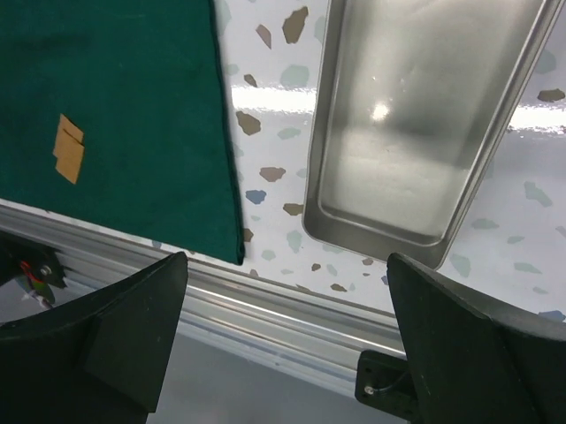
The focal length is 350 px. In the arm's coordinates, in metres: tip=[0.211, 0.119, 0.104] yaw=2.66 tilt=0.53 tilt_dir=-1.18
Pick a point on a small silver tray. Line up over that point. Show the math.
Small silver tray: pixel (423, 79)
Going straight down, the gripper lands at: (349, 174)
Gap right in the picture ≈ 0.035 m
Gap up in the picture ≈ 0.061 m
Picture right, in the arm's axes = (cos(yaw), sin(yaw)) = (cos(2.66), sin(2.66)) = (-0.886, 0.463)
Picture up, in the arm's axes = (-sin(yaw), cos(yaw)) = (-0.463, -0.886)
Move = gap right × picture right + gap up × picture up = 0.035 × (-0.886, 0.463) + 0.061 × (-0.463, -0.886) = (-0.059, -0.038) m
New position = tip + move = (0.211, 0.119) + (-0.059, -0.038) = (0.152, 0.081) m
Distance to move = √((-0.059)² + (-0.038)²) = 0.070 m
Lined up before the move (within 0.02 m)? 0.070 ≥ 0.02, so no
